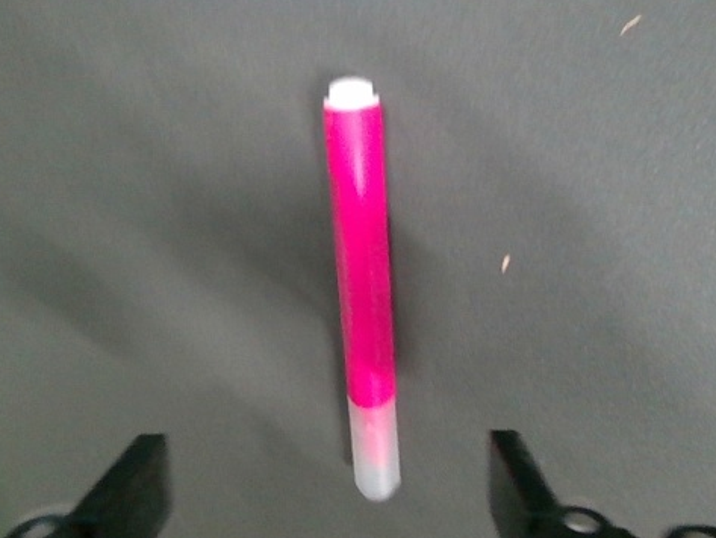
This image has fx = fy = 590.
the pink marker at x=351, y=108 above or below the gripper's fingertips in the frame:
above
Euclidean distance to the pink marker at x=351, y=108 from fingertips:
100 millimetres
